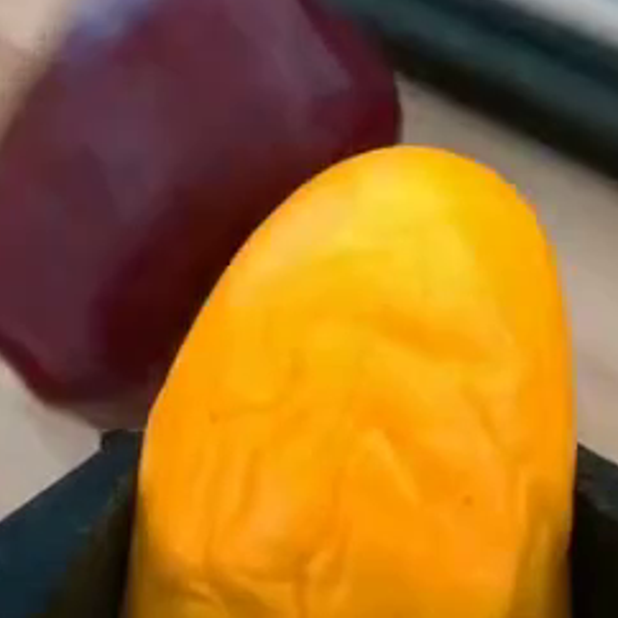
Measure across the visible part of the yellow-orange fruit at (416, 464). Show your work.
Real size ≈ 4.4 cm
Edge pixels: (145, 459), (574, 468)
Apparent size = √((574 - 145)² + (468 - 459)²) = 429 px
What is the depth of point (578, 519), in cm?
8.7
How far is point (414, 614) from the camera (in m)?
0.074
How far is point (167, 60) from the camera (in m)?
0.125
